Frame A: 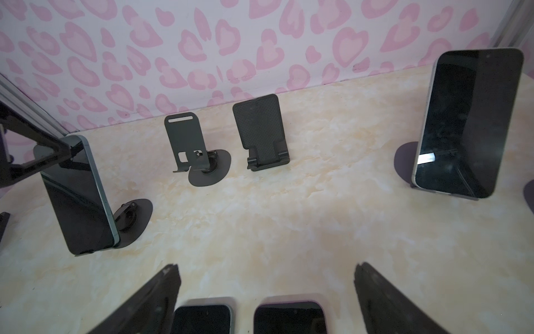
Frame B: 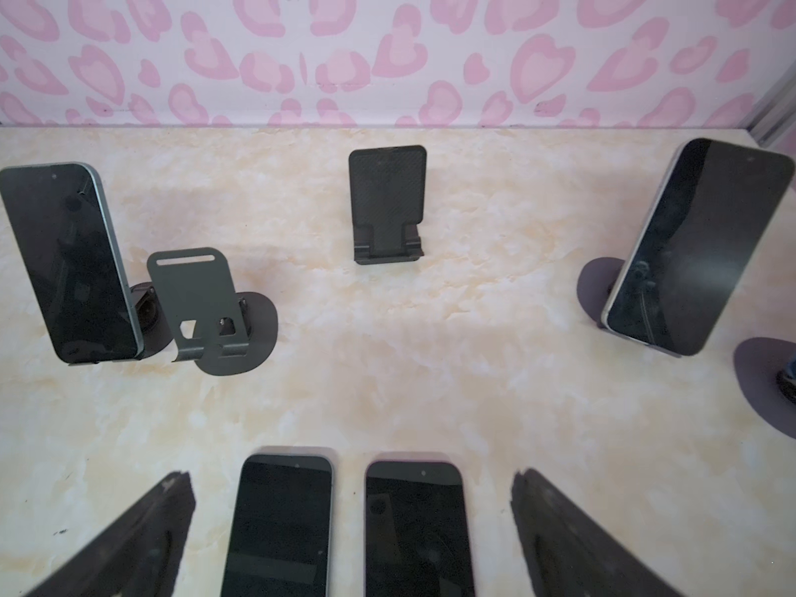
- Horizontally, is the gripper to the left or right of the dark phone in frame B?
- right
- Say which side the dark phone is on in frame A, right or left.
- right
